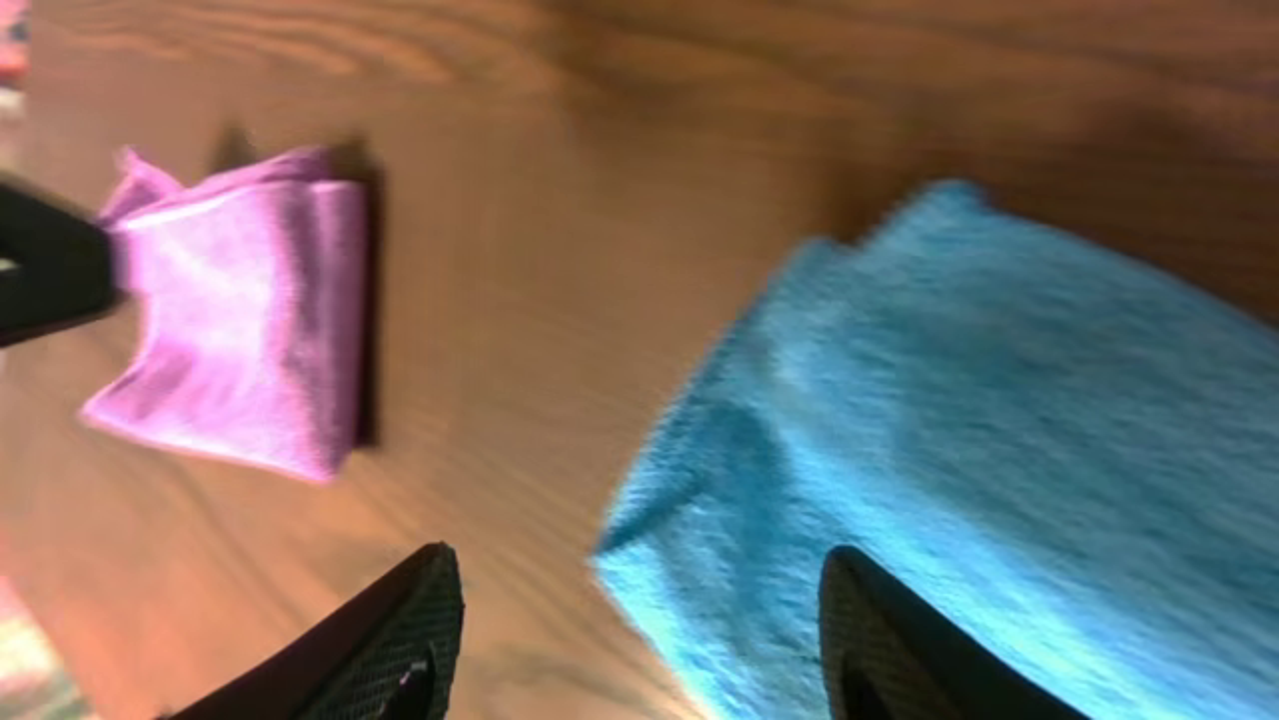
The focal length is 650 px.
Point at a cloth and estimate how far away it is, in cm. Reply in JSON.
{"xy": [242, 247], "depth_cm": 25.9}
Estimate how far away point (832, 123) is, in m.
0.168
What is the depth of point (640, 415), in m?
0.202
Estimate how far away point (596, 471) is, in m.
0.211
